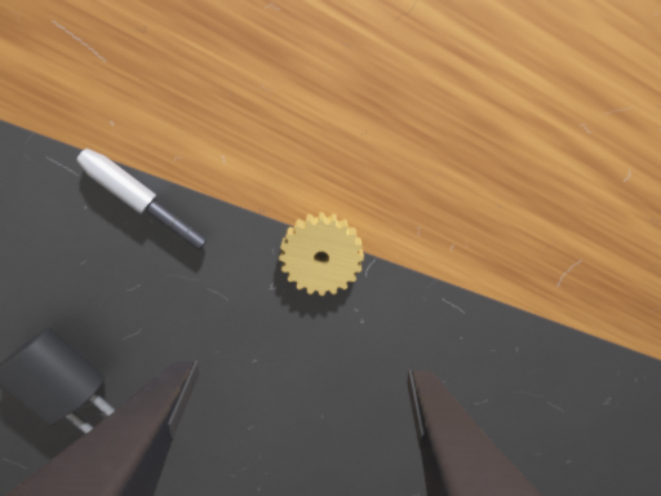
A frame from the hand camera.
distance camera the plug near [134, 194]
Measure in m.
=> roughly 0.200m
Ranking pixel [424, 495] and pixel [203, 308] by distance from the camera, which comes out farther?
=> pixel [424, 495]
Estimate how far from the lens the gear near [324, 240] is. Measure in m.
=> roughly 0.209m
Which of pixel [569, 481] and pixel [39, 227] is at the greater distance from the camera?
=> pixel [569, 481]
